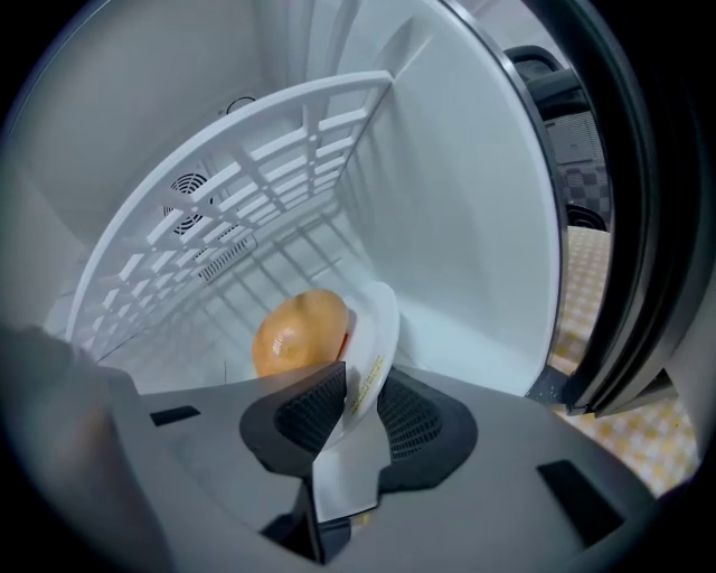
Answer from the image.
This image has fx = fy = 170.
### Would you say point (x=273, y=238) lies more than 0.42 metres from where the camera is? (Y/N)
N

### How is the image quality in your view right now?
The view is a fisheye image with dark corners, fairly clear in the middle but hazy and blurred at the lower left.

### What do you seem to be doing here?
Putting an item into, or taking it out of, what looks like a small fridge.

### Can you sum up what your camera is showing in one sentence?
My gripper is reaching into a white, open-doored compartment that looks like a small fridge, holding a white item with yellow markings beside a round orange-tan object, with a white grid shelf above.

### distance the orange food at pixel (x=299, y=334) and point (x=371, y=236)
0.126 metres

